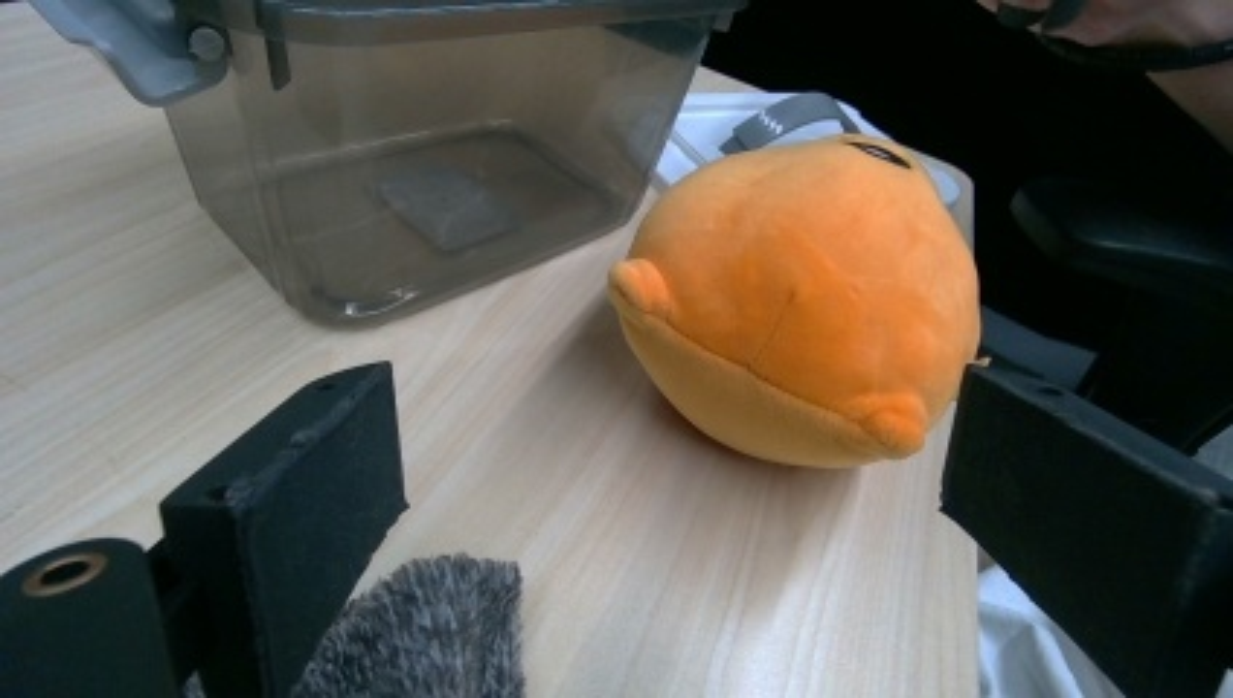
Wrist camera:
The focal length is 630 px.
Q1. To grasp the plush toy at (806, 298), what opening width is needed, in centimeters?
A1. Just about 11.9 cm.

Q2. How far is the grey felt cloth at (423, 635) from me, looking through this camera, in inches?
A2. That's 5.9 in.

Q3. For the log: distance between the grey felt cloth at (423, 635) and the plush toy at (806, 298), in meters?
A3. Approximately 0.138 m.

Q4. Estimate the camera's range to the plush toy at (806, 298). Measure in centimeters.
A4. 18.9 cm or so.

